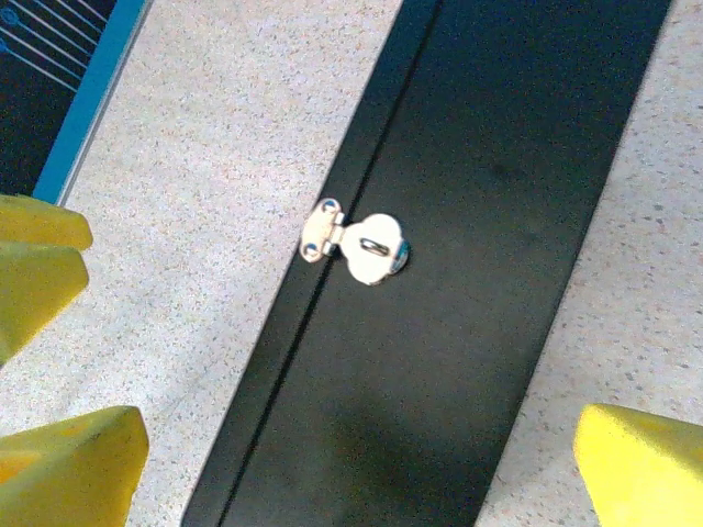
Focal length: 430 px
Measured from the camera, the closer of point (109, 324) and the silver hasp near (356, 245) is the silver hasp near (356, 245).
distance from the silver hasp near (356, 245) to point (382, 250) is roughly 10 mm
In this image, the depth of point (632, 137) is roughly 280 mm.
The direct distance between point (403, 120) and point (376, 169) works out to 20 mm.
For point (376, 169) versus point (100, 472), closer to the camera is point (100, 472).
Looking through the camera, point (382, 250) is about 139 mm away.
